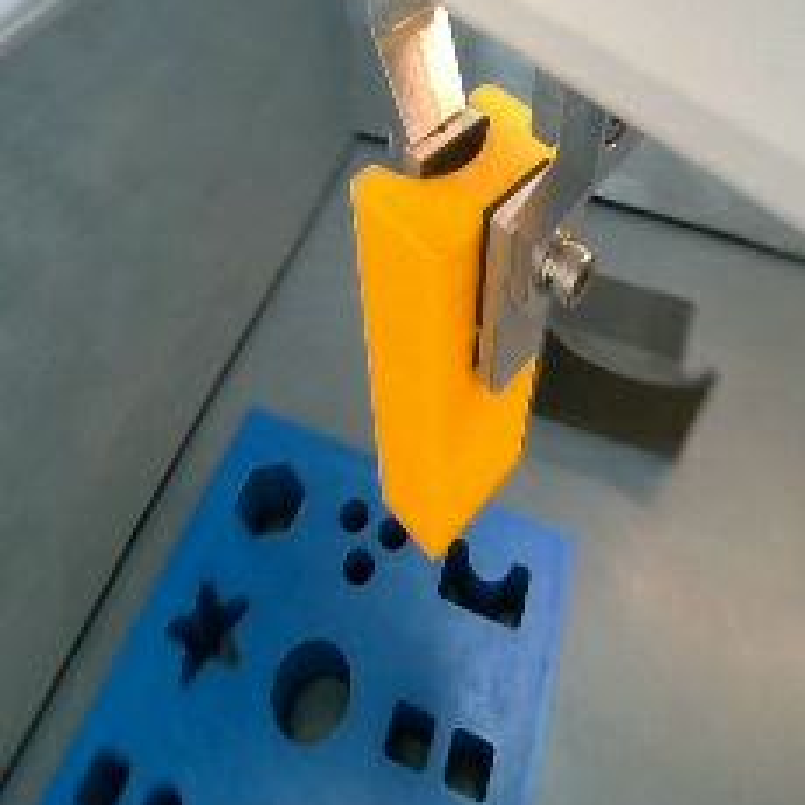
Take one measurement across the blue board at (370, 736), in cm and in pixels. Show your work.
Real size: about 22.3 cm
Edges: (132, 641), (528, 800)
Size in pixels = sqrt((528 - 132)^2 + (800 - 641)^2) = 427 px
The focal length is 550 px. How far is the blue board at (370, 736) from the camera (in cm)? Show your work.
Depth = focal length * real size / size in pixels = 550 * 22.3 / 427 = 28.7 cm
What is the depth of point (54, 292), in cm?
30.1
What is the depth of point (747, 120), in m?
0.063
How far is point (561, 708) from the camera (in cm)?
34.0
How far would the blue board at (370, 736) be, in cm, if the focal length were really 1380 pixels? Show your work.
Depth = focal length * real size / size in pixels = 1380 * 22.3 / 427 = 72.1 cm
